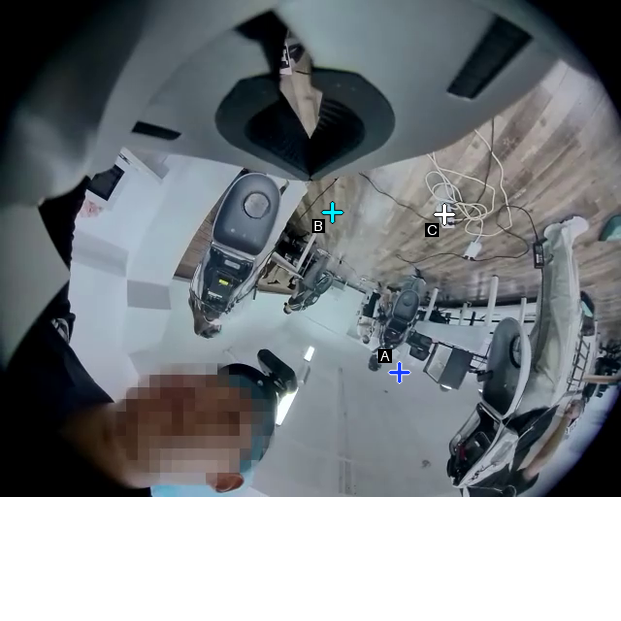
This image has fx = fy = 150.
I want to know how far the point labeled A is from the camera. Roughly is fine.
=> 401 centimetres
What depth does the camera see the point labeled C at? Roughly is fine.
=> 79 centimetres
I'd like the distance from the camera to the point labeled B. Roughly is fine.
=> 158 centimetres
